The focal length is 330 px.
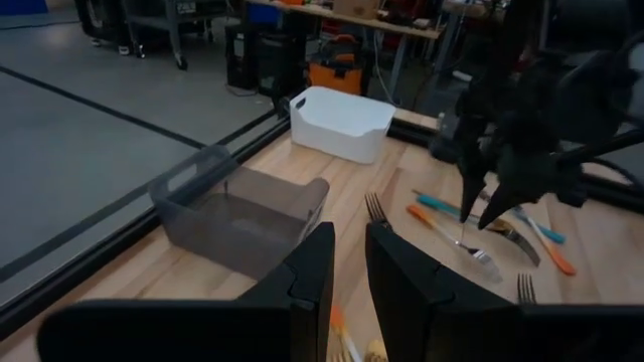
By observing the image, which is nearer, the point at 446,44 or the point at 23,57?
the point at 446,44

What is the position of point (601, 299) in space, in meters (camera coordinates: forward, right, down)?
(0.429, 0.369, 0.154)

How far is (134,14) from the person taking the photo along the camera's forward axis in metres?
3.194

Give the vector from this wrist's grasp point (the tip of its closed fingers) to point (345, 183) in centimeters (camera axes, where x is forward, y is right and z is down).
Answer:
(46.9, 2.8, -2.0)

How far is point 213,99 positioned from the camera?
110.00 inches

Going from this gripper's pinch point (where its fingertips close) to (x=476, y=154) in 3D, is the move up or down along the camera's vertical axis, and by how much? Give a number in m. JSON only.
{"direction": "up", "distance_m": 0.055}

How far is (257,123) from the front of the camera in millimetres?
2542

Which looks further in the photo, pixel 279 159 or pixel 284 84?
pixel 284 84

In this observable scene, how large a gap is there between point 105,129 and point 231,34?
4.439 ft

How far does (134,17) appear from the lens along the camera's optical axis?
3.185m

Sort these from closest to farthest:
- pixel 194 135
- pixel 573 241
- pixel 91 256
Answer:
pixel 91 256 < pixel 573 241 < pixel 194 135

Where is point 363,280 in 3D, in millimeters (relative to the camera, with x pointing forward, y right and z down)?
(411, 50, 121)

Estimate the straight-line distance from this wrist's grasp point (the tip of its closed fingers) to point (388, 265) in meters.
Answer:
0.030

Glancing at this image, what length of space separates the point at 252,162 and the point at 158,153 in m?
1.722

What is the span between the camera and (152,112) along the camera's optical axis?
2472 mm

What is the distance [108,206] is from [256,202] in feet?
4.889

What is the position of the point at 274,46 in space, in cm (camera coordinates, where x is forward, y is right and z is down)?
(276.7, -42.4, -117.0)

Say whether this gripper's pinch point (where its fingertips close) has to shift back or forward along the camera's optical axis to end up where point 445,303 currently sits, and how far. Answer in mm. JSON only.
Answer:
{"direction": "back", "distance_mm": 52}

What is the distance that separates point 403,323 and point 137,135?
250.6 centimetres

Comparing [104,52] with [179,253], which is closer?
[179,253]

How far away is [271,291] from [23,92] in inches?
134.24

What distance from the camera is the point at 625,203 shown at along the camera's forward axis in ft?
2.025

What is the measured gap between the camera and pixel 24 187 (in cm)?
165.2

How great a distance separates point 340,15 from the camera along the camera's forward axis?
2.557m

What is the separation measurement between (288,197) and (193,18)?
141.66 inches

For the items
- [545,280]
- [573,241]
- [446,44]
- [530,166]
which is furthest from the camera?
[446,44]

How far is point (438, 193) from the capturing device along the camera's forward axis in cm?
58.4
